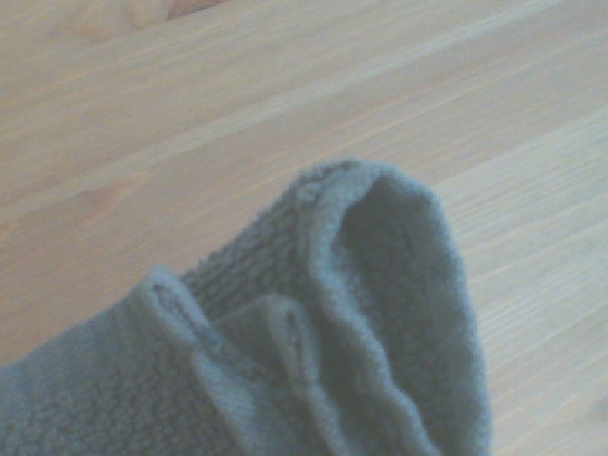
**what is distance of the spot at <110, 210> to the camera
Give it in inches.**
11.0

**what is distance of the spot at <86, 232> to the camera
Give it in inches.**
10.8

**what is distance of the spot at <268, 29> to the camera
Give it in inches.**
12.5

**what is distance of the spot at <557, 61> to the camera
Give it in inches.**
13.7

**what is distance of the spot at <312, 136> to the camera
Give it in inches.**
12.1

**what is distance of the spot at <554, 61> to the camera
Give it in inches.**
13.7

